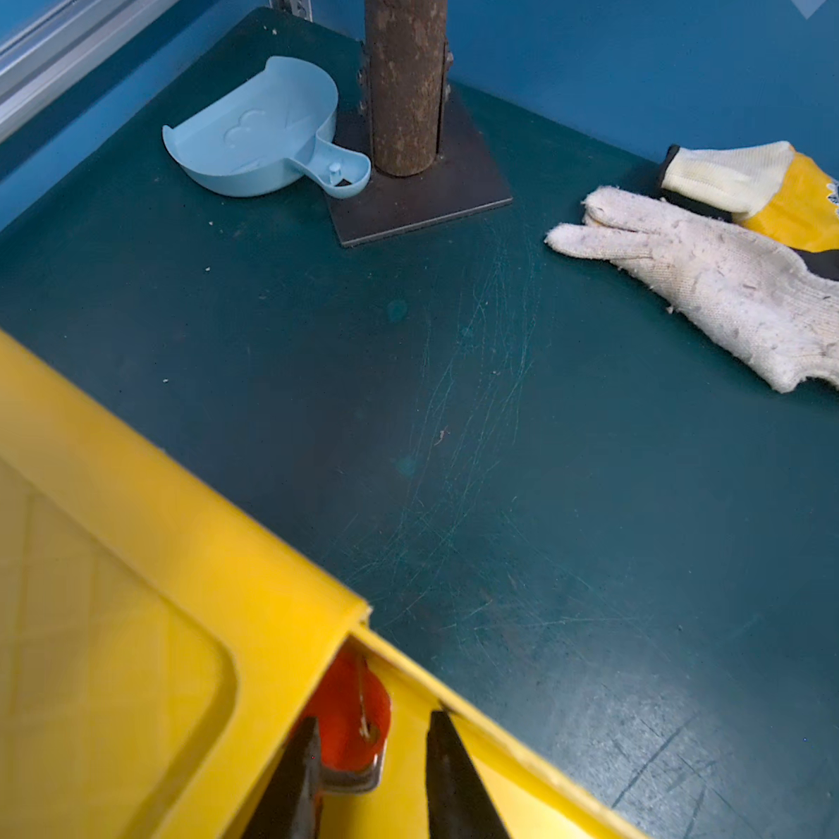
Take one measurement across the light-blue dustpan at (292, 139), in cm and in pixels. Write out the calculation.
Real span ≈ 11.5 cm
Edges: (213, 191), (336, 111)
Span in pixels = √((336 − 213)² + (191 − 111)²) = 147 px
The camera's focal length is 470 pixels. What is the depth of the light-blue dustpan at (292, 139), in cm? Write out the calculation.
Depth = focal length × real span / span in pixels = 470 × 11.5 / 147 = 36.8 cm
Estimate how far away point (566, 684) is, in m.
0.25
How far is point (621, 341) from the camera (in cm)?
32.8
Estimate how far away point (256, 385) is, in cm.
31.8
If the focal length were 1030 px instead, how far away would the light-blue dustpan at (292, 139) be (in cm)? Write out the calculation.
Depth = focal length × real span / span in pixels = 1030 × 11.5 / 147 = 80.6 cm
